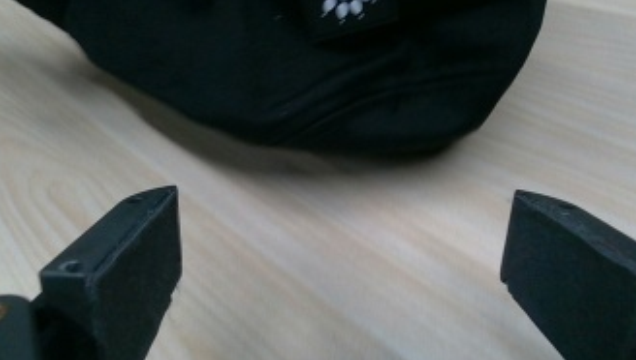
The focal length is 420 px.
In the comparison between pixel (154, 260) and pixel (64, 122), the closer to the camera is pixel (154, 260).
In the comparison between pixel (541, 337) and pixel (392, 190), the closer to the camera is pixel (541, 337).
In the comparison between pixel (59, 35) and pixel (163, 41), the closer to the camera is pixel (163, 41).
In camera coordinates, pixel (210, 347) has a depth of 5 in.
